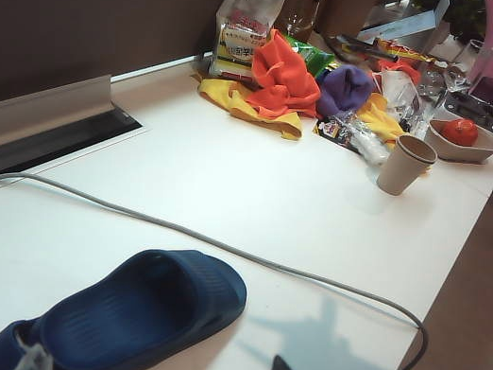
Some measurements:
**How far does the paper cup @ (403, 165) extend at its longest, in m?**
0.115 m end to end.

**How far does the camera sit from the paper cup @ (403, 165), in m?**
0.798 m.

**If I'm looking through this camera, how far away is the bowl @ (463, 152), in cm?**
Estimated at 98.1 cm.

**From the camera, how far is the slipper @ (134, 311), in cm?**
I'd estimate 46.8 cm.

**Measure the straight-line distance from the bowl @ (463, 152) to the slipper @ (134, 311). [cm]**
About 87.5 cm.

